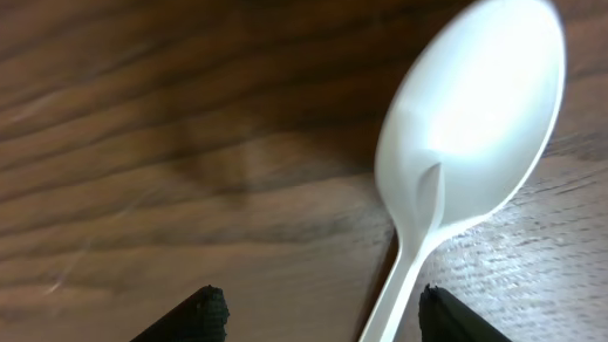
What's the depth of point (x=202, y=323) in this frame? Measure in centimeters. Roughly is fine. 8 cm
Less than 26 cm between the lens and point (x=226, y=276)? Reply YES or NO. YES
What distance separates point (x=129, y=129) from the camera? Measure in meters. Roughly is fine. 0.11 m
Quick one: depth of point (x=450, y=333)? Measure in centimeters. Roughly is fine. 7 cm
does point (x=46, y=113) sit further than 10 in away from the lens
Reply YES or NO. NO
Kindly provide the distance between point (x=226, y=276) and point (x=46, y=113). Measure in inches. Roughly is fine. 3 in
